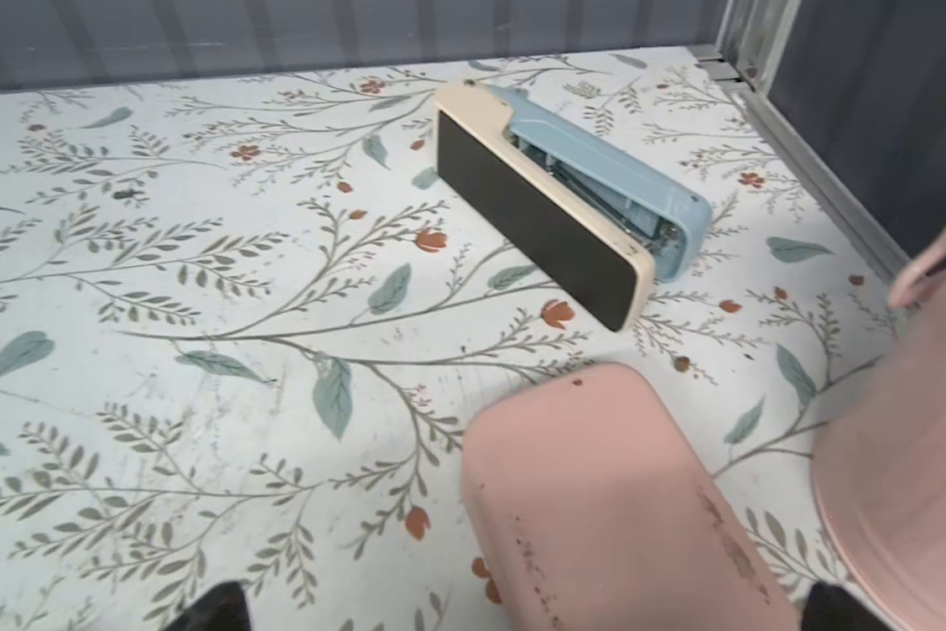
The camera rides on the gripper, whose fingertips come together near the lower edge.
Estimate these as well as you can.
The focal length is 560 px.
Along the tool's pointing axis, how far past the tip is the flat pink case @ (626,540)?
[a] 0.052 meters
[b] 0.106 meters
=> [a]
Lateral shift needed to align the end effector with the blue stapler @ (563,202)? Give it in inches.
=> 0.4 inches to the right
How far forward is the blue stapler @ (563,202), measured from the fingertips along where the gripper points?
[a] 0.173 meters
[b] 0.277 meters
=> [a]
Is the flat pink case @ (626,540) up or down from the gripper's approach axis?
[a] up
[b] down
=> [b]
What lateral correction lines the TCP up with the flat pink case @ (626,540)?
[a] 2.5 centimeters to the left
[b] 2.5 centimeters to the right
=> [b]
